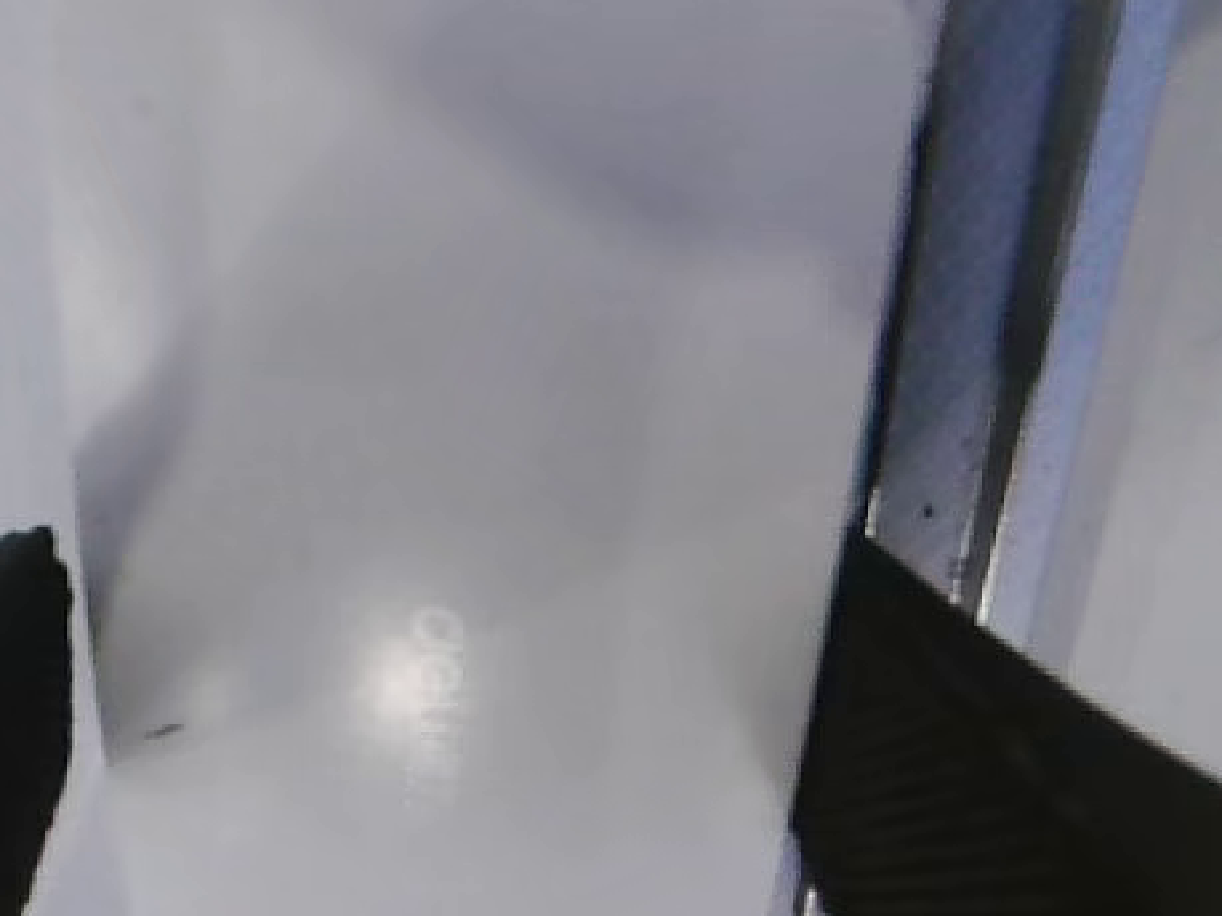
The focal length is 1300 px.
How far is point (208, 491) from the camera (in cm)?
10.3
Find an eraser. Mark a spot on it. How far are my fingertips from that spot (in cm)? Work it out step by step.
Where the fingertips would meet: at (414, 608), depth: about 12.1 cm
Eraser: at (475, 355), depth: about 9.8 cm
Forward = object depth - fingertip depth = 9.8 - 12.1 = -2.3 cm
Right of the fingertips: about 0.5 cm
Down from the fingertips: about -2.4 cm
Distance = sqrt(forward^2 + right^2 + down^2) = sqrt((-2.3)^2 + 0.5^2 + (-2.4)^2) = 3.4 cm
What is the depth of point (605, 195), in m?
0.094
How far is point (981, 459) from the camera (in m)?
0.135
